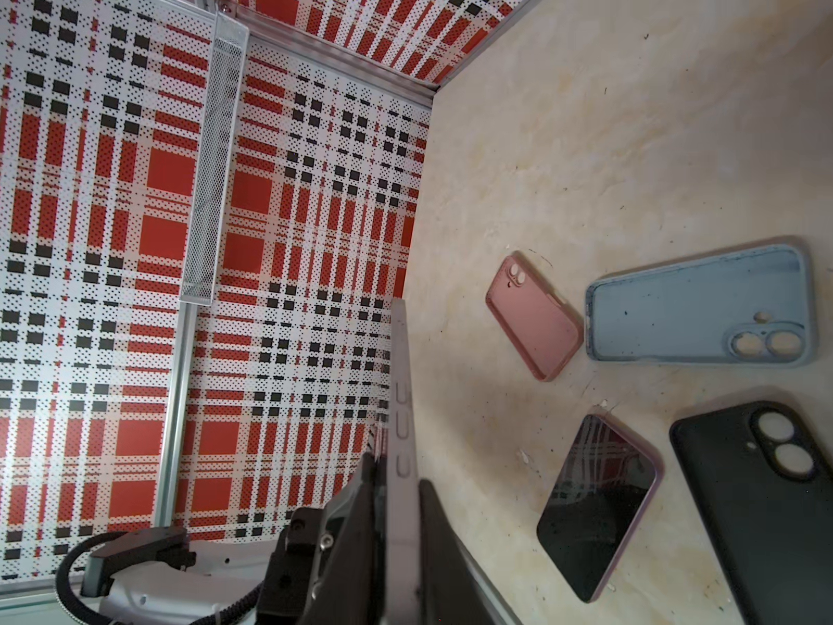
distance the pale grey rubbery phone case near (724,309) and the pink phone case near (544,330)
a: 16.3cm
b: 9.5cm

a

The pink phone case near (544,330) or the pale grey rubbery phone case near (724,309), which one's closer?
a: the pale grey rubbery phone case
b: the pink phone case

a

Please work out how wide the pink phone case near (544,330) is.
a: 2.1cm
b: 14.0cm
c: 3.9cm
d: 7.4cm

d

